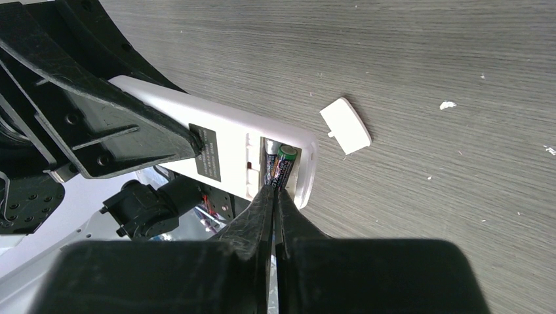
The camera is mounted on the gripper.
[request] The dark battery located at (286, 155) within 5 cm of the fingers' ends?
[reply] yes
